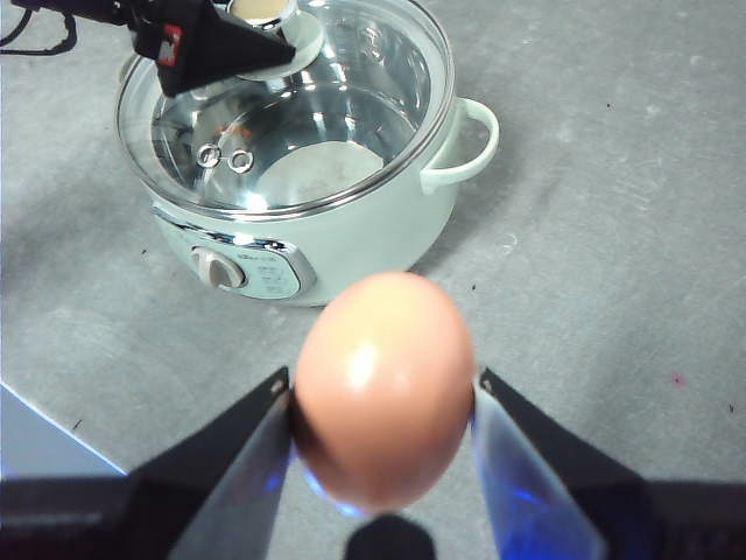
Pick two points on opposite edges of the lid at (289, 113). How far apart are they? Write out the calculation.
Physical size ≈ 22.7 cm
Edge pixels: (137, 170), (449, 54)
Apparent size = √((449 - 137)² + (170 - 54)²) = 333 px
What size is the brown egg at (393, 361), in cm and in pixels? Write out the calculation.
Physical size ≈ 5.2 cm
Edge pixels: (342, 500), (424, 278)
Apparent size = √((424 - 342)² + (500 - 278)²) = 237 px
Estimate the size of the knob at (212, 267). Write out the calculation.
Physical size ≈ 3.9 cm
Edge pixels: (191, 257), (242, 283)
Apparent size = √((242 - 191)² + (283 - 257)²) = 57 px
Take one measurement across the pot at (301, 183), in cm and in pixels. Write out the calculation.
Physical size ≈ 22.0 cm
Edge pixels: (153, 214), (454, 88)
Apparent size = √((454 - 153)² + (214 - 88)²) = 326 px
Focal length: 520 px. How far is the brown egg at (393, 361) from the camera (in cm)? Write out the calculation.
Depth = focal length · physical size / apparent size = 520 · 5.2 / 237 = 11.4 cm
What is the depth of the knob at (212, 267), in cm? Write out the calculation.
Depth = focal length · physical size / apparent size = 520 · 3.9 / 57 = 35.6 cm
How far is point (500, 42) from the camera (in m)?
0.574
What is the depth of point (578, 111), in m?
0.514
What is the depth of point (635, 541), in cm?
6.3
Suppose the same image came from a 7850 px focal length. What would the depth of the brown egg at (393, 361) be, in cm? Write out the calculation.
Depth = focal length · physical size / apparent size = 7850 · 5.2 / 237 = 172.2 cm
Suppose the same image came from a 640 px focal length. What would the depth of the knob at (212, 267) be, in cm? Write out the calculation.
Depth = focal length · physical size / apparent size = 640 · 3.9 / 57 = 43.8 cm
